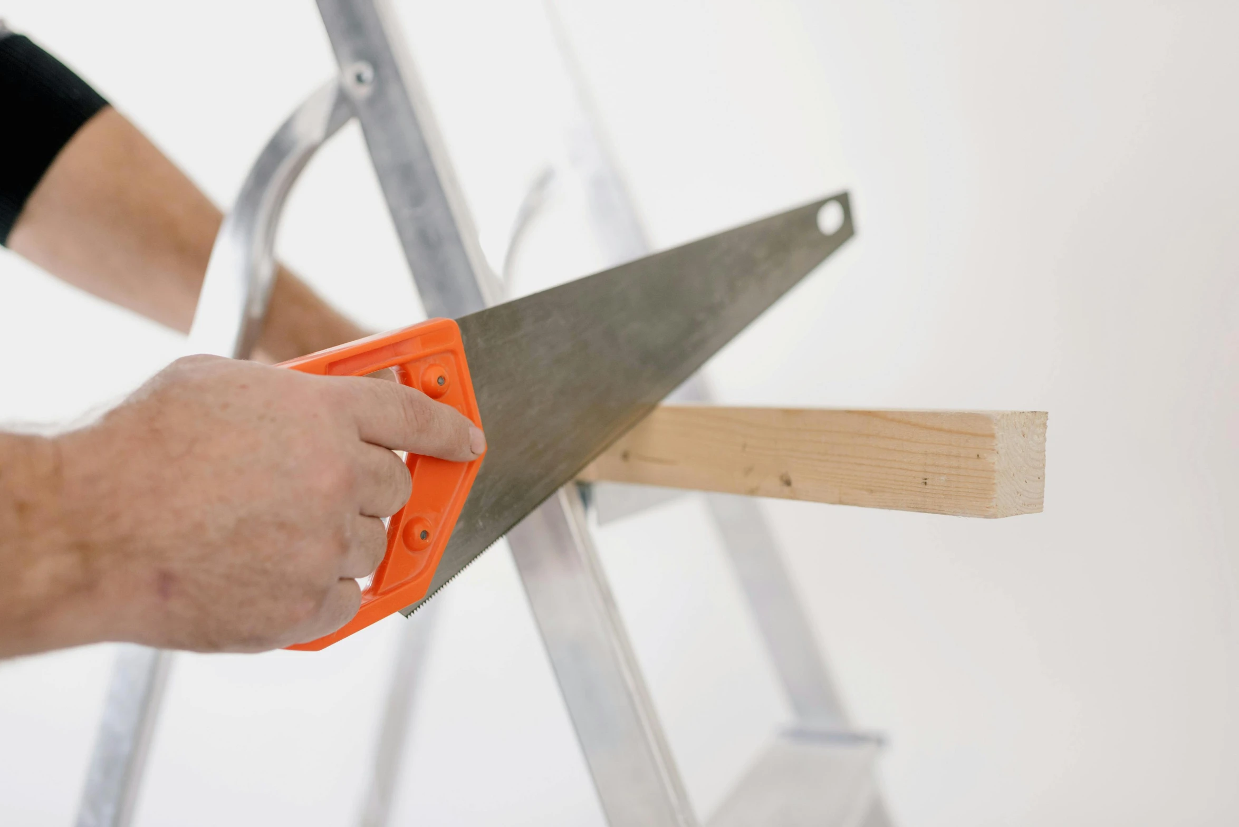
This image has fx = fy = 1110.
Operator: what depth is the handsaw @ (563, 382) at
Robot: 19.5in
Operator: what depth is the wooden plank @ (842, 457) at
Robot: 18.3in
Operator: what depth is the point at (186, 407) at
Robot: 14.9in
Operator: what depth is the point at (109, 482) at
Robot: 14.4in
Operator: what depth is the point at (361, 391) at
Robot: 16.1in
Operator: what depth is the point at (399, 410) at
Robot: 16.5in
